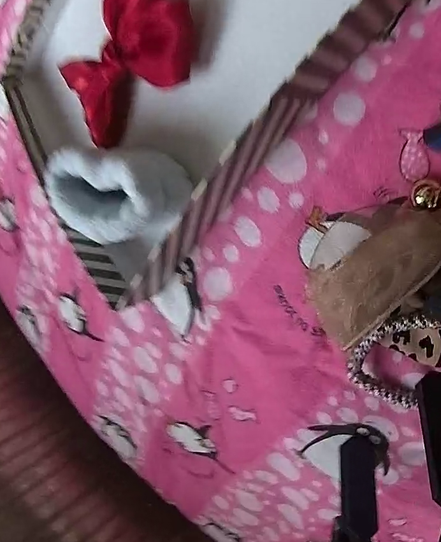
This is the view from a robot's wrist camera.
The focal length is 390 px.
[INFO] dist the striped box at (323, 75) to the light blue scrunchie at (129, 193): 96 mm.
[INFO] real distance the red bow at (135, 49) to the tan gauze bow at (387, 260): 162 mm.
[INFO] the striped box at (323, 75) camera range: 129 mm.
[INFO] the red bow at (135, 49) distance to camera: 180 mm.
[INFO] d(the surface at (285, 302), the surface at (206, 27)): 143 mm.
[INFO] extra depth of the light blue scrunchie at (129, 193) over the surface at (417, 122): 44 mm.
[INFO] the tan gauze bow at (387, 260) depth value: 120 mm.
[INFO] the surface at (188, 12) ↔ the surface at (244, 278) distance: 135 mm.
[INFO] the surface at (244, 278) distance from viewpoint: 197 mm.
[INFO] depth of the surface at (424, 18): 112 mm.
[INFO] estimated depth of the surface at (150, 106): 205 mm.
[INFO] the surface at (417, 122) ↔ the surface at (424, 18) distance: 44 mm.
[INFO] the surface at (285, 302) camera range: 186 mm.
